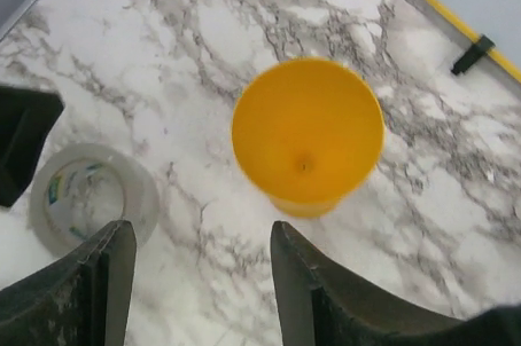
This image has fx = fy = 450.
If this photo were printed on thin paper and viewed from the back against a light, which side would the tape roll be on, left or right?
Answer: Right.
Viewing the camera frame correctly, on which side of the gripper is the tape roll, right or left?
Answer: Left.
